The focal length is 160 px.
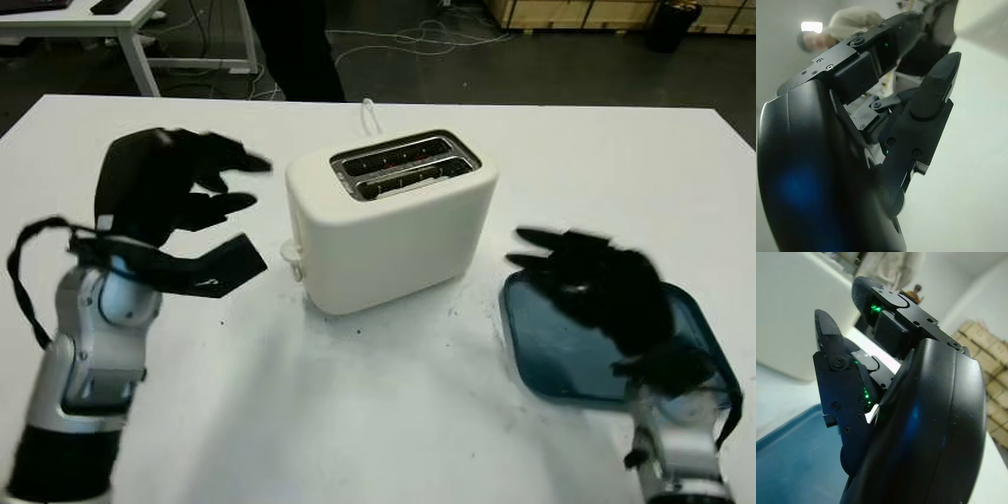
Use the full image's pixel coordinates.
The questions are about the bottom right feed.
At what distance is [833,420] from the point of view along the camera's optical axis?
2.79 inches

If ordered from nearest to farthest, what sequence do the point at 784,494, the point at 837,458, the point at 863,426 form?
the point at 863,426 → the point at 784,494 → the point at 837,458

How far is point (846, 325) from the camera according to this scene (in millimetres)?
238

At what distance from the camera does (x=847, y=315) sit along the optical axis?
0.23 m

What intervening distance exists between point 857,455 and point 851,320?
0.21 meters

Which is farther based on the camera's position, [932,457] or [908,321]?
[908,321]

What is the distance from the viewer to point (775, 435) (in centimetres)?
16.8

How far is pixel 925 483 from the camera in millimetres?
48

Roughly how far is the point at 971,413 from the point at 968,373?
0.02 meters

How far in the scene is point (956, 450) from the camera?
5.3 centimetres

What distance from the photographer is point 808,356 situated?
0.824ft

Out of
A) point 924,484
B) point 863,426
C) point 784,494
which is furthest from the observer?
point 784,494

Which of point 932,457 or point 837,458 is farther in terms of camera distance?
point 837,458

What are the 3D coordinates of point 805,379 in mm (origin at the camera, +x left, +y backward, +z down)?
(134, -269, 2)

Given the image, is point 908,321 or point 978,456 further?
point 908,321

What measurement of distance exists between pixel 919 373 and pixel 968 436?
0.088 ft

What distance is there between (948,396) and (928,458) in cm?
2.3

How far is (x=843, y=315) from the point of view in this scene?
0.743 ft

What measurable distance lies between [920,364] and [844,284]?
0.639 ft

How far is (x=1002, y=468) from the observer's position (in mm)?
539

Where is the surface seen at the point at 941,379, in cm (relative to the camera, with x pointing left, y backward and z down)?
(-2.3, -6.3, 0.1)

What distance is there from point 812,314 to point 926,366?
0.21 meters

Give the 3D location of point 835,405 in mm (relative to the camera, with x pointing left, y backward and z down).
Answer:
(21, -72, 13)
